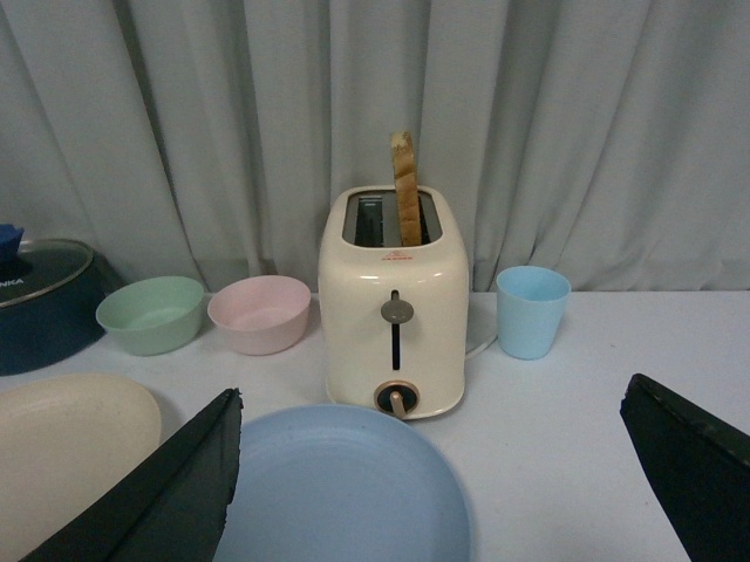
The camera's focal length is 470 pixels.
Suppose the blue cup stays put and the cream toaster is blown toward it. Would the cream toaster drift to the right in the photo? Yes.
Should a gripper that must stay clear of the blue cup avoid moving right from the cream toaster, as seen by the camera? Yes.
